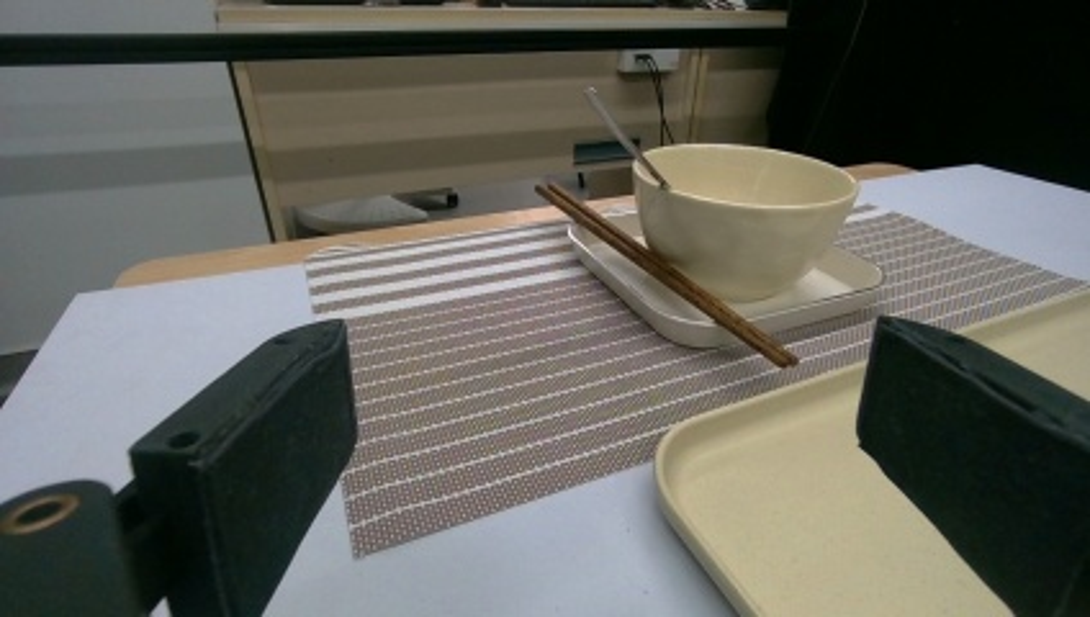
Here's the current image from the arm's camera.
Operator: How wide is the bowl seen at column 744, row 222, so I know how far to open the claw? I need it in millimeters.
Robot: 100mm
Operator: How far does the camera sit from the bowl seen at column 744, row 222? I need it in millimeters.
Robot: 266mm
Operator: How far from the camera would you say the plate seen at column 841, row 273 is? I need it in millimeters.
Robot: 337mm
